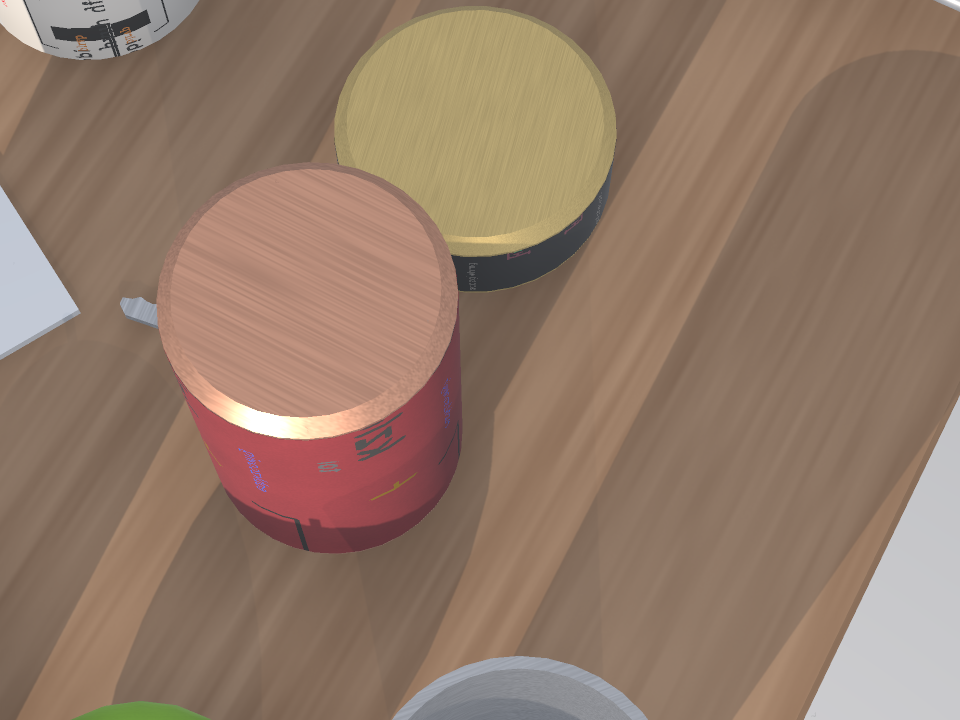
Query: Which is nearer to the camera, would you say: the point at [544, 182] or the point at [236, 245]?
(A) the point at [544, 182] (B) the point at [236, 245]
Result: (B) the point at [236, 245]
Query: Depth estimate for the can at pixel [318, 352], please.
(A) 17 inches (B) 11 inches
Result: (A) 17 inches
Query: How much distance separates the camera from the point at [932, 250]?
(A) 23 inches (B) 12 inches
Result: (A) 23 inches
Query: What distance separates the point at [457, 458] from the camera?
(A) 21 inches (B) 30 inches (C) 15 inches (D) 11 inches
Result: (A) 21 inches
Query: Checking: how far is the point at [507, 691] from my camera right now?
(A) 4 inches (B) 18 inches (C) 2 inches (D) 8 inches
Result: (B) 18 inches
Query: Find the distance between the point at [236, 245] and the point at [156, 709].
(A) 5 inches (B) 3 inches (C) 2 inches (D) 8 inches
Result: (A) 5 inches
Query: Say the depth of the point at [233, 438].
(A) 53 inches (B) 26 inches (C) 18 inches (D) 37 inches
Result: (C) 18 inches
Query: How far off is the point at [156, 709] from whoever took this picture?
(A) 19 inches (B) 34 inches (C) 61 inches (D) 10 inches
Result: (A) 19 inches
